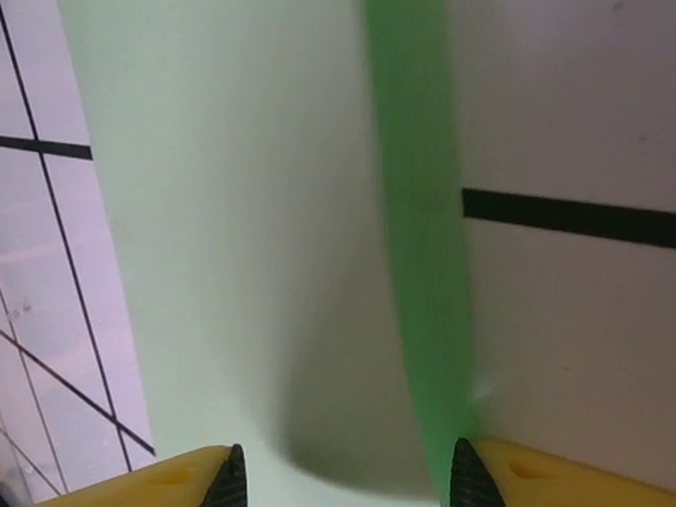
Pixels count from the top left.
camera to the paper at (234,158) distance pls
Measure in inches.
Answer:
The paper at (234,158) sits about 4.4 in away.
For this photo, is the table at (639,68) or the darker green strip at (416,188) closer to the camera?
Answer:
The table sits closer.
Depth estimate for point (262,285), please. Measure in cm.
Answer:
It's about 12.0 cm away.
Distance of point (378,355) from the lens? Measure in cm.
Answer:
That's 10.2 cm.
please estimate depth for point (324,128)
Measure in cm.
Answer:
Its depth is about 9.4 cm.
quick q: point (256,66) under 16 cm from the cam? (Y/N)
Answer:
Y
